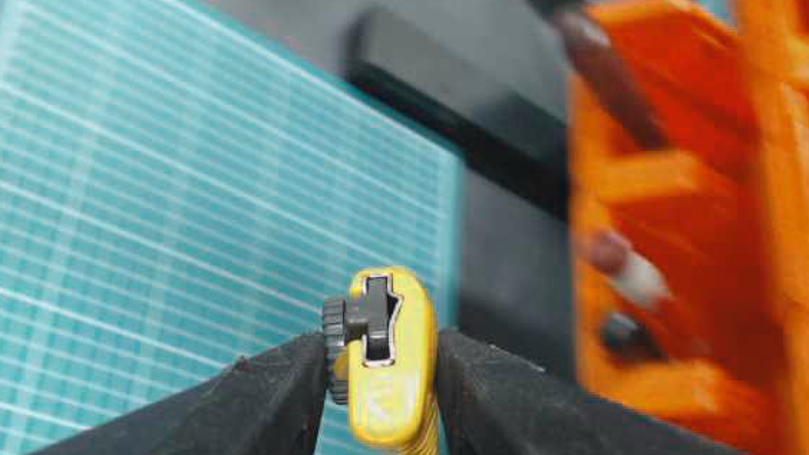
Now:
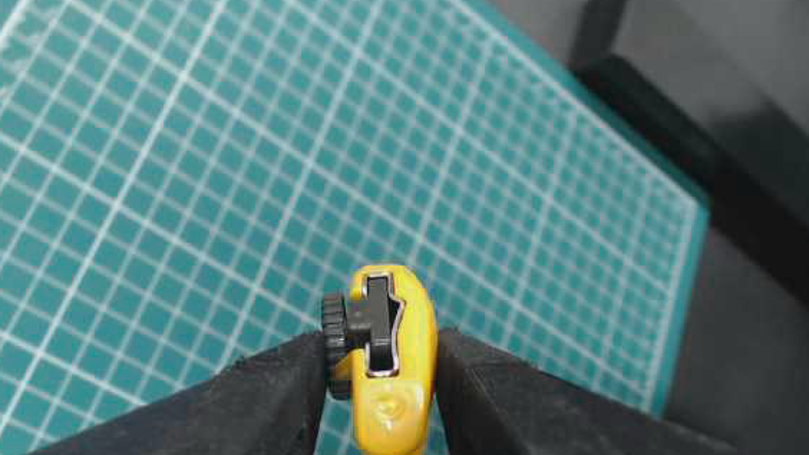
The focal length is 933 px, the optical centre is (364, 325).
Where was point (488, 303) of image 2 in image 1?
[325, 241]
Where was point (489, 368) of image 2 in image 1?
on the gripper
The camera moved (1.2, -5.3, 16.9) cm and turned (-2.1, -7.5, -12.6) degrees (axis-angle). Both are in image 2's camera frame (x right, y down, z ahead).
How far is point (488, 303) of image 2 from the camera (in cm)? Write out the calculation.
Match in image 1: (325, 241)
Lens distortion: small
Without the rotation = (325, 241) rotated by (2.1, 7.5, 12.6) degrees = (470, 213)
Parallax in y = 213 − 303 = -90 px
Pixels from centre = 213 − 325 = -112 px
Depth = (focal length × move down − pixels from centre × move ahead) ÷ parallax = (933 × (-5.3) − (-112) × 16.9) ÷ (-90) = (-4944.9 − (-1892.8)) ÷ (-90) = -3052.1 ÷ (-90) = 33.9 cm
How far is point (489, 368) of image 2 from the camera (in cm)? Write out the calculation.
Match in image 1: it moves with the camera, so can't triangulate
Estimated depth ≈ 12.8 cm
